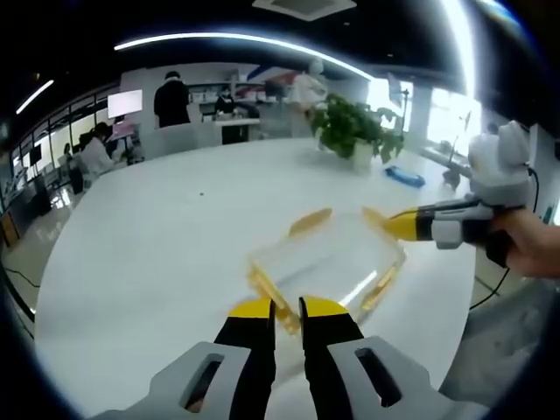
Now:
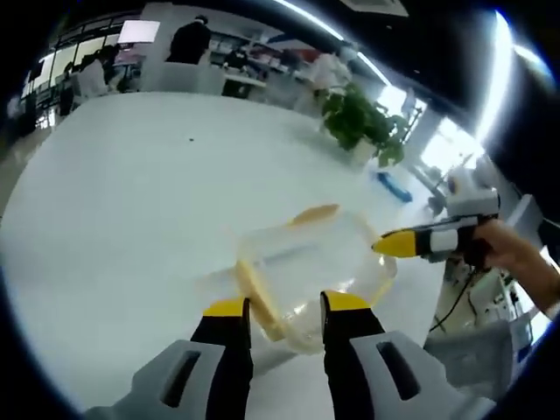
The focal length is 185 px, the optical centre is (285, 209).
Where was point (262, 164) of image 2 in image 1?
[268, 196]
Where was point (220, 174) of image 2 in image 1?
[232, 216]
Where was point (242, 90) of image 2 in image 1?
[241, 132]
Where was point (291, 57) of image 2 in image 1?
[275, 86]
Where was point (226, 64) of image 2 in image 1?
[219, 112]
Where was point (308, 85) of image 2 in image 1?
[297, 108]
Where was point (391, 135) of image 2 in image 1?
[385, 128]
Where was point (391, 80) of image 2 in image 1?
[371, 72]
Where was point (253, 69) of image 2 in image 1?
[244, 109]
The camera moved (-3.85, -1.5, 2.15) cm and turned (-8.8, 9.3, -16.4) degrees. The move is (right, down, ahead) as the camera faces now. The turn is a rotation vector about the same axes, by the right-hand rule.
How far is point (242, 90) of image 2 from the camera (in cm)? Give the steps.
In image 1: (241, 132)
Lens distortion: too large to triangulate
Depth by eye ≈ 301.8 cm
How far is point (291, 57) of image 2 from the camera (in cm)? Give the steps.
In image 1: (275, 86)
Lens distortion: too large to triangulate
Depth by eye ≈ 336.9 cm
